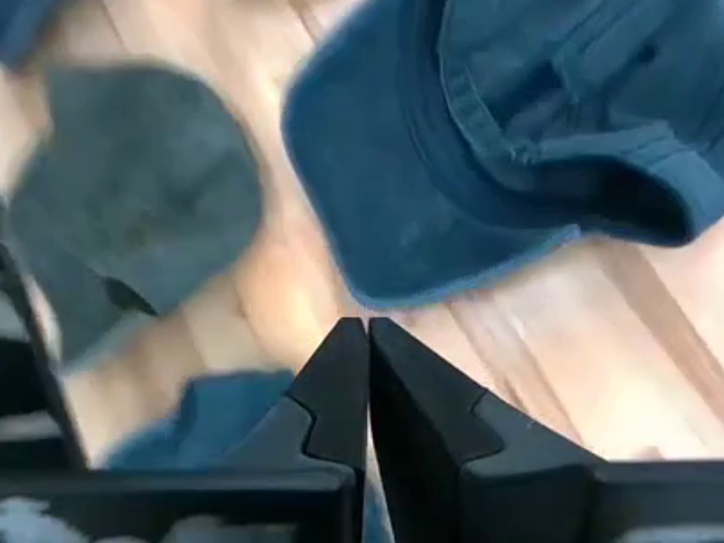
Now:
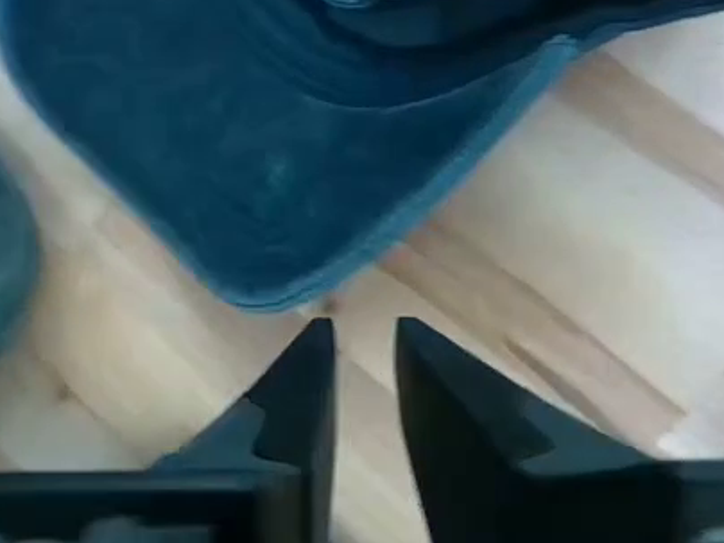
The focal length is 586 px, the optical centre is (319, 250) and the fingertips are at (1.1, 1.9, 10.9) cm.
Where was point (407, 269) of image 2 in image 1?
[463, 317]
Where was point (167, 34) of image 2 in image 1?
[377, 133]
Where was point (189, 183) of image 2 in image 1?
[356, 222]
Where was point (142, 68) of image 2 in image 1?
[358, 150]
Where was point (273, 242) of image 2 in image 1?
[390, 272]
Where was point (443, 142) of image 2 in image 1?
[501, 254]
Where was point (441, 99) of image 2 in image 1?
[512, 231]
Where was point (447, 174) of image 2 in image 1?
[494, 272]
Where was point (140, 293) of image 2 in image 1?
[305, 272]
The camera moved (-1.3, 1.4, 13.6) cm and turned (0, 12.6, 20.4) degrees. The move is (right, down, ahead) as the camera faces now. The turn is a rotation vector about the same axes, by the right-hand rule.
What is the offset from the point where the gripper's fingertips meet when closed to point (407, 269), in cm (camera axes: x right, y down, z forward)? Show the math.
Same point in image 1: (463, 317)
Lens distortion: small
Corrected for the turn = (463, 317) rotated by (0, -12.6, -20.4) degrees = (348, 284)
Parallax in x = 348 - 407 = -59 px
Pixels from centre = 348 - 319 = 29 px
Depth = (focal length * move right - pixels from centre * move ahead) / parallax = (586 * (-1.3) - 29 * 13.6) / (-59) = (-761.8 - 394.4) / (-59) = -1156.2 / (-59) = 19.6 cm
Right of the camera = (x - centre x) * depth / focal length = (407 - 319) * 19.6 / 586 = 2.9 cm
Down from the camera = (y - centre y) * depth / focal length = (269 - 250) * 19.6 / 586 = 0.6 cm
From the fingertips = (right, down, depth) - fingertips = (2.9, 0.6, 19.6) - (1.1, 1.9, 10.9) = (1.8, -1.3, 8.7) cm
Would the fingertips close on that exact spot? no
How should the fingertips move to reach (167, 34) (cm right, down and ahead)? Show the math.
Same point in image 1: (377, 133)
Lens distortion: small
Corrected for the turn = (377, 133) rotated by (0, -12.6, -20.4) degrees = (205, 142)
Parallax in y = 142 - 34 = 108 px
Pixels from centre = 142 - 250 = -108 px
Depth = (focal length * move down - pixels from centre * move ahead) / parallax = (586 * 1.4 - (-108) * 13.6) / 108 = (820.4 - (-1468.8)) / 108 = 2289.2 / 108 = 21.2 cm
Right of the camera = (x - centre x) * depth / focal length = (167 - 319) * 21.2 / 586 = -5.5 cm
Down from the camera = (y - centre y) * depth / focal length = (34 - 250) * 21.2 / 586 = -7.8 cm
From the fingertips = (right, down, depth) - fingertips = (-5.5, -7.8, 21.2) - (1.1, 1.9, 10.9) = (-6.6, -9.7, 10.3) cm
Would the fingertips close on that exact spot? no
